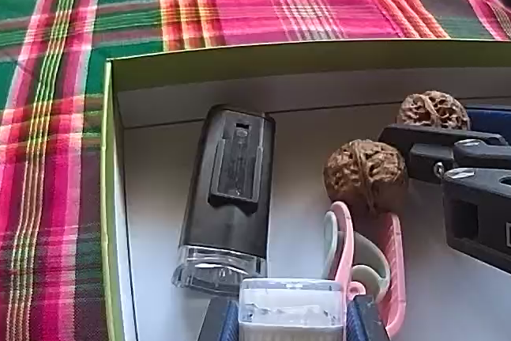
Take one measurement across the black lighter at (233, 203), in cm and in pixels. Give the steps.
True size ≈ 2.5 cm
Endpoints: (188, 195), (268, 210)
Size in the image = sqrt((268 - 188)^2 + (210 - 195)^2) = 81 px
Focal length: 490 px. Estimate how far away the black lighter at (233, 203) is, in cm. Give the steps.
Distance from the camera = focal length * true size / size in the image = 490 * 2.5 / 81 = 15.1 cm
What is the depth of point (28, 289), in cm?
14.0
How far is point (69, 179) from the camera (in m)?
0.169
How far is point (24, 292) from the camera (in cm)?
13.9
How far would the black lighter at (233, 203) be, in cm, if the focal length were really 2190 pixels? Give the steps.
Distance from the camera = focal length * true size / size in the image = 2190 * 2.5 / 81 = 67.6 cm
